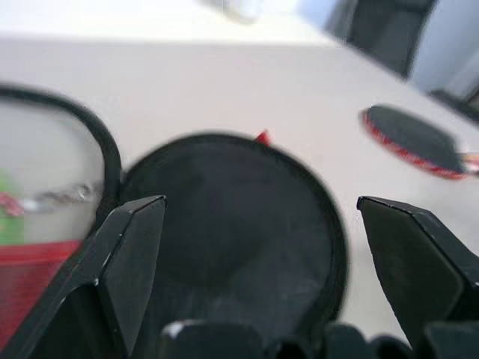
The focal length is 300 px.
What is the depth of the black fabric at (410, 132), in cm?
45.3
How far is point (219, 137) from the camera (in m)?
0.273
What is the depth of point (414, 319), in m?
0.072
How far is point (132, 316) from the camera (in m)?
0.071
